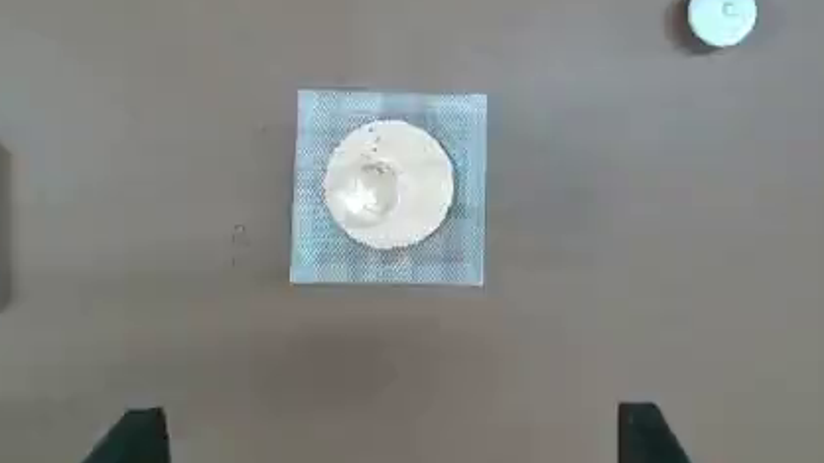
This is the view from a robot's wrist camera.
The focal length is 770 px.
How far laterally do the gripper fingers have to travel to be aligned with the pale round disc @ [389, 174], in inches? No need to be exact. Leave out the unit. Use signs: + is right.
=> -1
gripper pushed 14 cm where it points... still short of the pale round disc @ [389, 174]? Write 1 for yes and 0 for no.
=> 1
